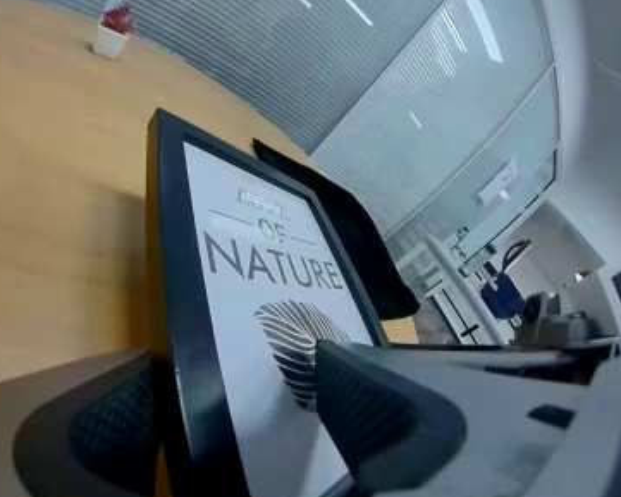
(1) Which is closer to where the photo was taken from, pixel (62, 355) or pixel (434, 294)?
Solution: pixel (62, 355)
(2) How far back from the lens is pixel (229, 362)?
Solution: roughly 3.9 in
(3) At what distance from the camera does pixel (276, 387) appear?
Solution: roughly 4.3 in
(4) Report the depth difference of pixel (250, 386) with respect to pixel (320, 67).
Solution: roughly -36.1 in
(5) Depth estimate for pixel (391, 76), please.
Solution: roughly 46.2 in
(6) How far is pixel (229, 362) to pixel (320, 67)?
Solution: roughly 49.4 in
